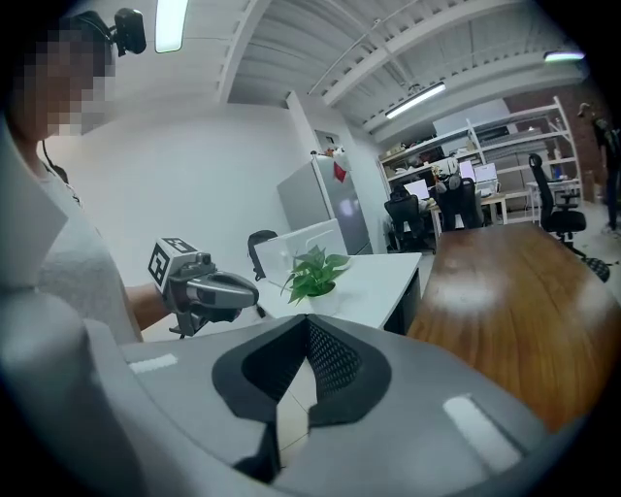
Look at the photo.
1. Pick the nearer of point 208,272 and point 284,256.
Point 208,272
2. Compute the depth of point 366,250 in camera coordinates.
53.8 inches
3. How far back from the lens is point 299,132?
66.6 inches
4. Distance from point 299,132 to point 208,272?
84.7 inches
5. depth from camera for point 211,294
7.1 inches
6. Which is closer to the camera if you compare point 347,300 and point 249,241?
Point 347,300
